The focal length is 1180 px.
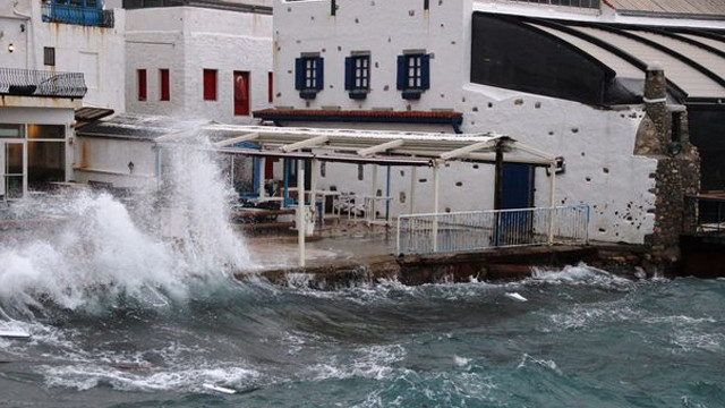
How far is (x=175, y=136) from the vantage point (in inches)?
1035

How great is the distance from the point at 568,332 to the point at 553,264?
5.24 m

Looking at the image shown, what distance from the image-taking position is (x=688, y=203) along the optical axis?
2509cm

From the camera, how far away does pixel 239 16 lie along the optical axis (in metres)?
37.3

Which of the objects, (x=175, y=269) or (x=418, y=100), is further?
(x=418, y=100)

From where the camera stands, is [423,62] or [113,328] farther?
[423,62]

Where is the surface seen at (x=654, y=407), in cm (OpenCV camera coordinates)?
(373, 260, 1510)

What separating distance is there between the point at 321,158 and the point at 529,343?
19.5 ft

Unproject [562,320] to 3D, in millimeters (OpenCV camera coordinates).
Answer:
(3411, 1981, 20125)

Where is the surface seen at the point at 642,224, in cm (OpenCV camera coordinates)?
(598, 45, 2516)

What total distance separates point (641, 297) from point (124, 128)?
15398mm

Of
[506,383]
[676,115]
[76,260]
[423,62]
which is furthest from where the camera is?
[423,62]

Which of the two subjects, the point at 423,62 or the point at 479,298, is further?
the point at 423,62

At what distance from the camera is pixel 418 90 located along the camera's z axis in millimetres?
29734

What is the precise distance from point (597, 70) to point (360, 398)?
44.0 ft

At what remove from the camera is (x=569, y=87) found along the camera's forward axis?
26531mm

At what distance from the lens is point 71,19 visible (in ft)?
108

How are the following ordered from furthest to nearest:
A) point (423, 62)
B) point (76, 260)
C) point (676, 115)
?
point (423, 62) > point (676, 115) > point (76, 260)

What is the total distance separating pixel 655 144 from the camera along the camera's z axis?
25.0 metres

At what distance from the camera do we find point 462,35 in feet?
94.2

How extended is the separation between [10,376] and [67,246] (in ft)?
17.6

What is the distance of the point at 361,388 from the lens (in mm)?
15141

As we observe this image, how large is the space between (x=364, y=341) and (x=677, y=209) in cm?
997
